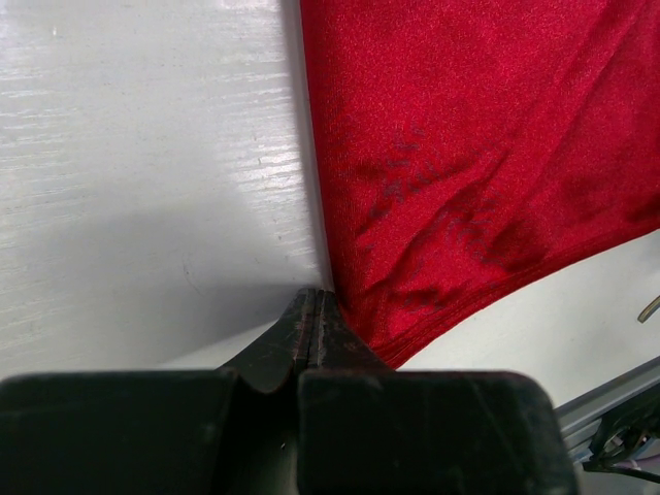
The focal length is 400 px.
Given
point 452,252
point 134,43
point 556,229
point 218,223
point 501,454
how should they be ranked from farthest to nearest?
point 556,229, point 452,252, point 218,223, point 134,43, point 501,454

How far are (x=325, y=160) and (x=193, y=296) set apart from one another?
0.060m

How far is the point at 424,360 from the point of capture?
7.90 inches

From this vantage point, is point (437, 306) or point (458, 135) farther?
point (437, 306)

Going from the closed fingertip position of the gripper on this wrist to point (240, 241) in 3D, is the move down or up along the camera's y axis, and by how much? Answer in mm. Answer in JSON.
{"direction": "up", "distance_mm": 20}

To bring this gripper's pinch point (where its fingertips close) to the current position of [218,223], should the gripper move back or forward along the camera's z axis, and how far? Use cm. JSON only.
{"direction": "back", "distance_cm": 2.8}

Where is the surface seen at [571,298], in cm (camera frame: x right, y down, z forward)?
(14.2, 2.7, 23.8)

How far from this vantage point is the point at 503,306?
210 mm

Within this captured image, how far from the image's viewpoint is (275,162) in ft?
0.398

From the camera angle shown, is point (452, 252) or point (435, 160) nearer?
point (435, 160)

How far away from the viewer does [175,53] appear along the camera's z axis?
0.319ft

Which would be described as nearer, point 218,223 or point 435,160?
point 218,223

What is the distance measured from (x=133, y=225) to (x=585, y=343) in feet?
0.960

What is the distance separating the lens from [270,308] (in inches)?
5.72

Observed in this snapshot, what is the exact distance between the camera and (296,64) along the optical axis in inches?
4.36

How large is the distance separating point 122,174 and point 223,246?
35mm

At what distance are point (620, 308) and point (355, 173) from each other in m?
0.250

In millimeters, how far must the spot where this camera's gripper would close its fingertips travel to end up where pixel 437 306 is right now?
60

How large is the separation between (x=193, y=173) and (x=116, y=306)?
0.047 meters

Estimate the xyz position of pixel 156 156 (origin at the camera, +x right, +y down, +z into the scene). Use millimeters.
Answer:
(-47, -26, 106)

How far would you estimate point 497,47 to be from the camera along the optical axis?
13.4cm

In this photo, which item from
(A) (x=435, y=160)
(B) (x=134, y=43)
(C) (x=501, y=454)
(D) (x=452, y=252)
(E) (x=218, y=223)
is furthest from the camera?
(D) (x=452, y=252)

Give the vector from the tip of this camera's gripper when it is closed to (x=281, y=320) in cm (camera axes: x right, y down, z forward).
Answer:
(-0.8, 0.2, -3.9)

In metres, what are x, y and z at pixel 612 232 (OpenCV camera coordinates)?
(0.151, -0.011, 0.215)

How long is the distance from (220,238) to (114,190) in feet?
0.105

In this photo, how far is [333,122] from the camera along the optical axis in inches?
4.69

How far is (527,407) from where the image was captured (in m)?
0.032
